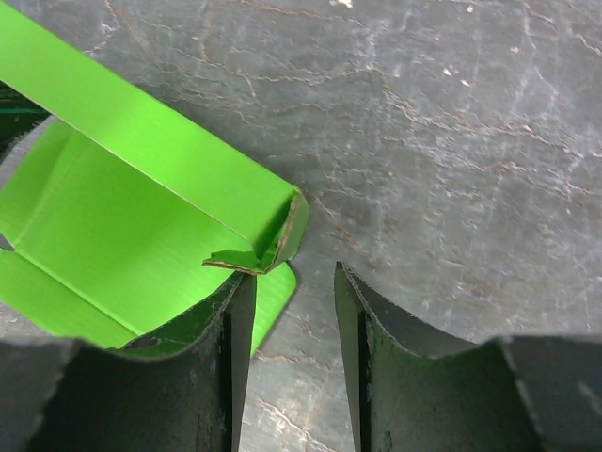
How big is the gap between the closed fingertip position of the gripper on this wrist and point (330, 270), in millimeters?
48

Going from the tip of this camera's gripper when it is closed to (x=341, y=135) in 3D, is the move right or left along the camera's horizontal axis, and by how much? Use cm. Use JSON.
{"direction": "right", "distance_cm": 2.4}

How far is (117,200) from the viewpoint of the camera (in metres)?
0.200

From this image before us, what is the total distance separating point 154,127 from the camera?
121 millimetres

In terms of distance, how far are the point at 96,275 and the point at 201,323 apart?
144 mm

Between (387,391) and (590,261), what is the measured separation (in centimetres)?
17.8

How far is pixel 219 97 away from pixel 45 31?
8.5cm

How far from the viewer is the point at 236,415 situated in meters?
0.101

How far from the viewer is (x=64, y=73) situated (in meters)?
0.119

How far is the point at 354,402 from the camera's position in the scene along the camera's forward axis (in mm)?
101

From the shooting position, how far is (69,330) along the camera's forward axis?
198 millimetres

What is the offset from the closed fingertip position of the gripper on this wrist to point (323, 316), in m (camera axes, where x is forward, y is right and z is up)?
(0.046, 0.015, -0.030)

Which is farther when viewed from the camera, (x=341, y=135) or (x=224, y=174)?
(x=341, y=135)

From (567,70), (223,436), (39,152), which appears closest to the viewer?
(223,436)

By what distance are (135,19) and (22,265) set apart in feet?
0.488

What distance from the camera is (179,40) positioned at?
0.195 meters

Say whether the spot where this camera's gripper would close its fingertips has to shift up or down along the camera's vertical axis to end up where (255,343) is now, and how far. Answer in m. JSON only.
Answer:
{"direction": "down", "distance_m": 0.043}

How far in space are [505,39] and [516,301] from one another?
5.22 inches

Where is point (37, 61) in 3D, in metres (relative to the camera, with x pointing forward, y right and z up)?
(0.119, -0.086, 0.054)

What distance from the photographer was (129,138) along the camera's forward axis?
0.119 m

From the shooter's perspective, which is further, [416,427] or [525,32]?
[525,32]

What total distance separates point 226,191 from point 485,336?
0.506 ft

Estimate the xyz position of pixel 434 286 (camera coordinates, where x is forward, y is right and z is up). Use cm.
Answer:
(19.0, 7.0, -3.1)

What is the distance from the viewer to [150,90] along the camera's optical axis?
0.649ft

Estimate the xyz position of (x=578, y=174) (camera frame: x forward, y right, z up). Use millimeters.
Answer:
(182, 140, 26)

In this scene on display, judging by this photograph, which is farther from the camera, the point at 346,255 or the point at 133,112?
the point at 346,255

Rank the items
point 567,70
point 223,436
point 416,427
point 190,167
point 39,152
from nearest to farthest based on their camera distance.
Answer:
point 416,427, point 223,436, point 190,167, point 567,70, point 39,152
